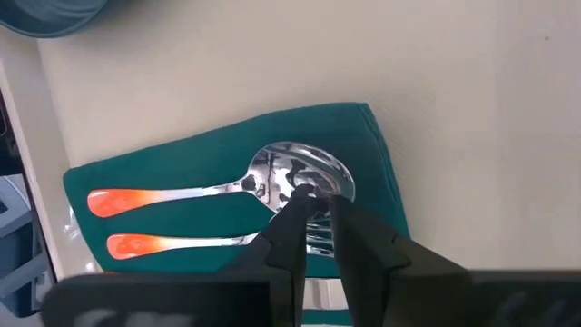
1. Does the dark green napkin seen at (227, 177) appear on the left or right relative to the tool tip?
Going by the photo, left.
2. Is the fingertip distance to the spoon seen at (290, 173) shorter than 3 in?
Yes
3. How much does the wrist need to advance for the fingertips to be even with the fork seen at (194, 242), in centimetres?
6.5 cm more.
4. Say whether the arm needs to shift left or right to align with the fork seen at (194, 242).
I'd say left.
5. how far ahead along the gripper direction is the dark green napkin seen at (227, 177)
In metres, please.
About 0.060 m.
